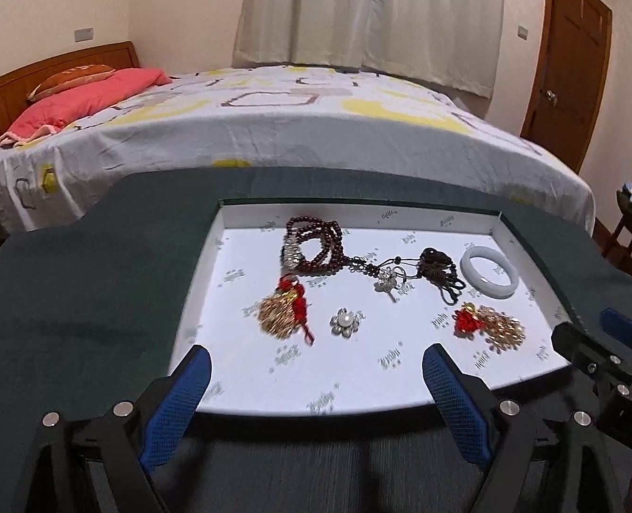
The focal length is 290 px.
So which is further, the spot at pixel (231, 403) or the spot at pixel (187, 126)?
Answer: The spot at pixel (187, 126).
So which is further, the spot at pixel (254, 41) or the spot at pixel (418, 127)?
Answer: The spot at pixel (254, 41).
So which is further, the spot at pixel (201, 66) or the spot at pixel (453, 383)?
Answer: The spot at pixel (201, 66).
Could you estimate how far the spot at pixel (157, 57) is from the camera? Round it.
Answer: 1.47 m.
